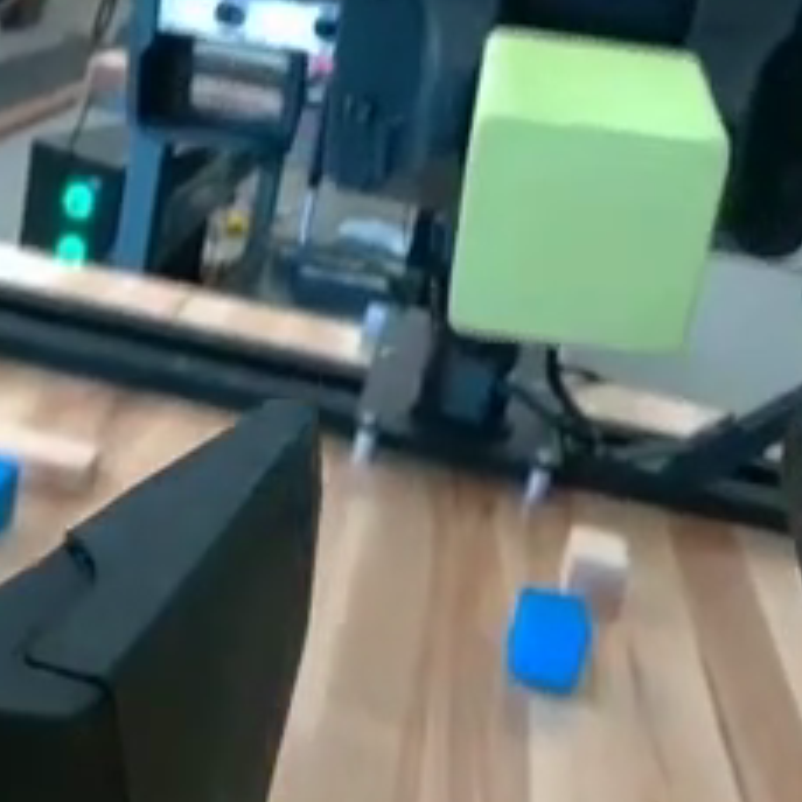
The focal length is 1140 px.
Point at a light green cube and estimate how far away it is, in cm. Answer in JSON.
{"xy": [593, 141], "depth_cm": 13.1}
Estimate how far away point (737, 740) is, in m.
0.505
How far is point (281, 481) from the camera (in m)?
0.087
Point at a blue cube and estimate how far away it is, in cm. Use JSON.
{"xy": [548, 642], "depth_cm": 51.2}
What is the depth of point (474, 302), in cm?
14.0
